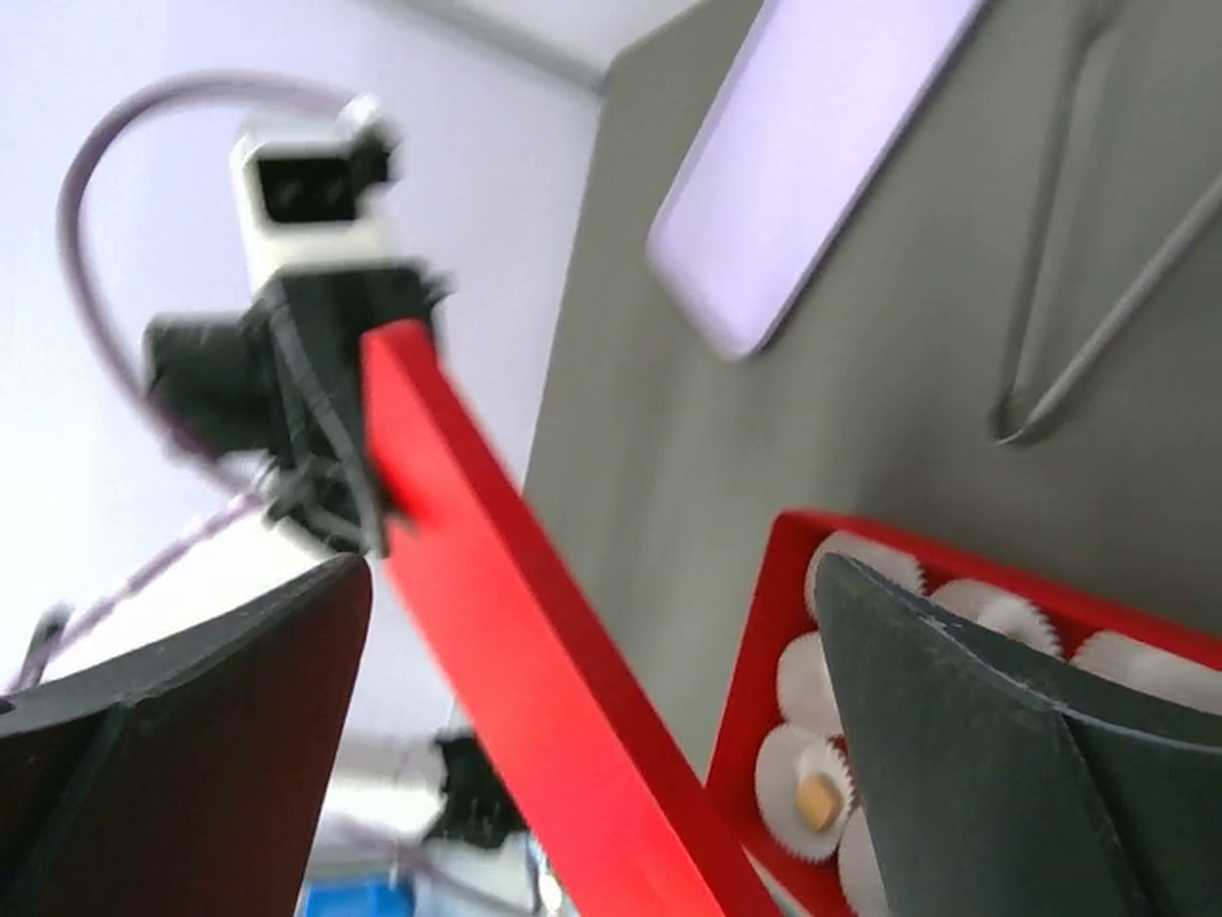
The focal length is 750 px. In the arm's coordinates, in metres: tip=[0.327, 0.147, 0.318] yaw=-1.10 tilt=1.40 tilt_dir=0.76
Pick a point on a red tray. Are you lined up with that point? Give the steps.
Red tray: pixel (778, 619)
Where the gripper would land if it went straight down: (1159, 651)
Error right in the image ≈ -0.211 m
Error up in the image ≈ 0.041 m
Image right, in the arm's axes = (cos(yaw), sin(yaw)) = (cos(-1.10), sin(-1.10)) = (0.454, -0.891)
Image up, in the arm's axes = (-sin(yaw), cos(yaw)) = (0.891, 0.454)
Move = error right × image right + error up × image up = -0.211 × (0.454, -0.891) + 0.041 × (0.891, 0.454) = (-0.059, 0.207) m
New position = tip + move = (0.327, 0.147) + (-0.059, 0.207) = (0.268, 0.354) m
Distance to move = √((-0.059)² + 0.207²) = 0.215 m
Lined up (within 0.02 m)? 0.215 ≥ 0.02, so no
